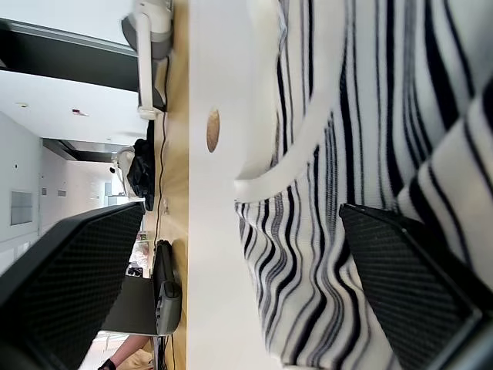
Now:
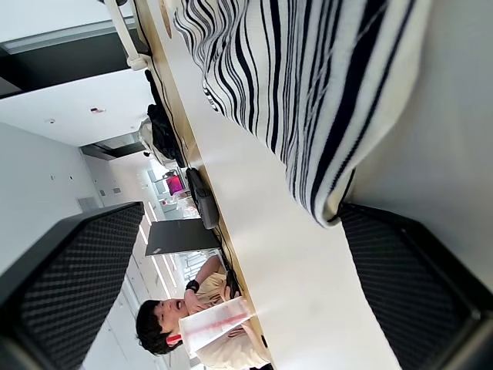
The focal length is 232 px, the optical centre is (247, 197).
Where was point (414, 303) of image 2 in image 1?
on the gripper
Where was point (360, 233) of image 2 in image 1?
on the gripper
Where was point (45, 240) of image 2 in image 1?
on the gripper
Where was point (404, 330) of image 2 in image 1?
on the gripper
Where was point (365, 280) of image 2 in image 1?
on the gripper
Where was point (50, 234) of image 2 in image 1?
on the gripper
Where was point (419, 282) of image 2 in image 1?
on the gripper
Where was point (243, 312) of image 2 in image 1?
out of view
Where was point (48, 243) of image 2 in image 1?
on the gripper
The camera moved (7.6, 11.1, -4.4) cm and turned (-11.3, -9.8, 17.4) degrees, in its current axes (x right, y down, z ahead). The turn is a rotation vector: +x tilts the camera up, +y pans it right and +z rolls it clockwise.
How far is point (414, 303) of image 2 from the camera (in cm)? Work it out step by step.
In image 1: it moves with the camera, so can't triangulate
Depth ≈ 5.6 cm
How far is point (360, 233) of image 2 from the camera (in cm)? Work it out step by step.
In image 1: it moves with the camera, so can't triangulate
Depth ≈ 7.6 cm
